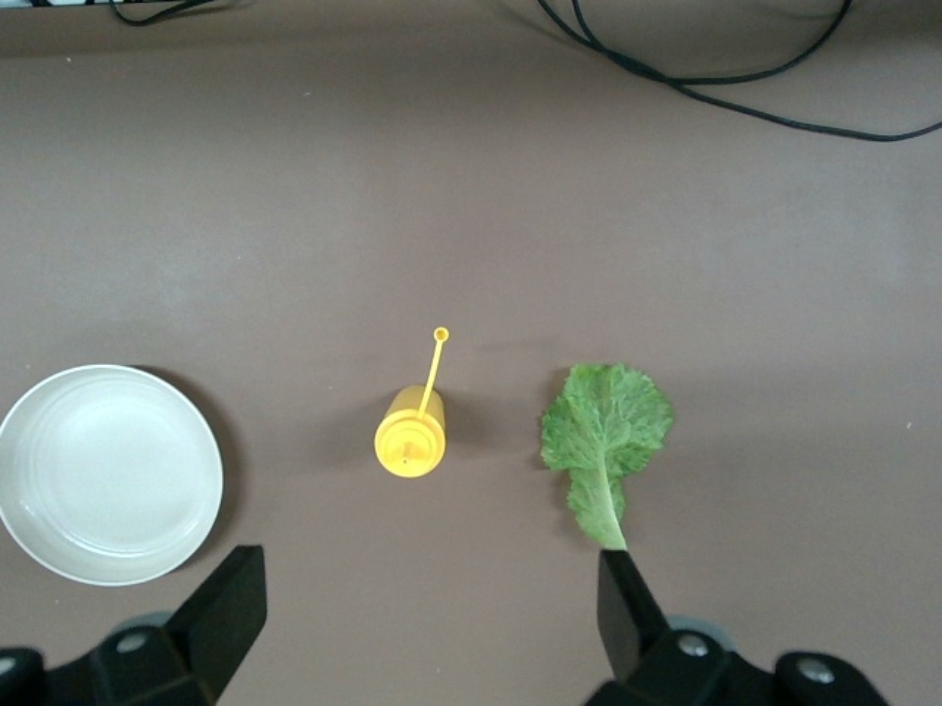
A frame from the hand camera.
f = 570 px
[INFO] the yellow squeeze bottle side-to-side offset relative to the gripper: left by 0.030 m
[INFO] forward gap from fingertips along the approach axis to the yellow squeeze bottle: 0.210 m
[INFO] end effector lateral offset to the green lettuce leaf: right by 0.136 m
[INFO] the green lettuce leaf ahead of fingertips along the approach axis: 0.348 m
